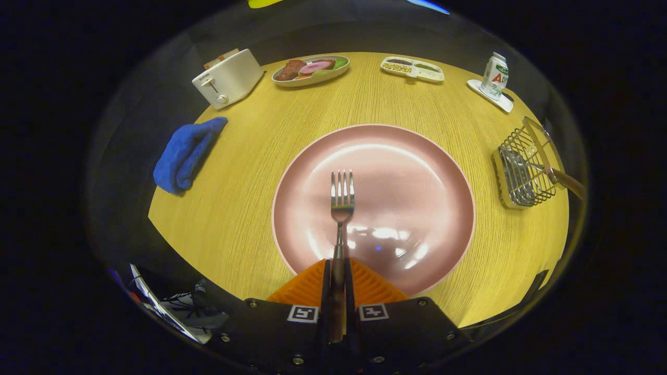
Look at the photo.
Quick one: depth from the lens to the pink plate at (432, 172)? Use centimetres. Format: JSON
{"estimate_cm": 16.5}
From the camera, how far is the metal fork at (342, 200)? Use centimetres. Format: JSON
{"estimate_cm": 17.4}
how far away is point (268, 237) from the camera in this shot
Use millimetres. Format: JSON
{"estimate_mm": 178}
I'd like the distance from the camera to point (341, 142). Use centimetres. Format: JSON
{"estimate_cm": 19.0}
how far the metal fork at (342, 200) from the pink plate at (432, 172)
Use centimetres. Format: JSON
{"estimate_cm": 10.6}
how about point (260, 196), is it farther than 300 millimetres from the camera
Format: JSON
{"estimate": false}
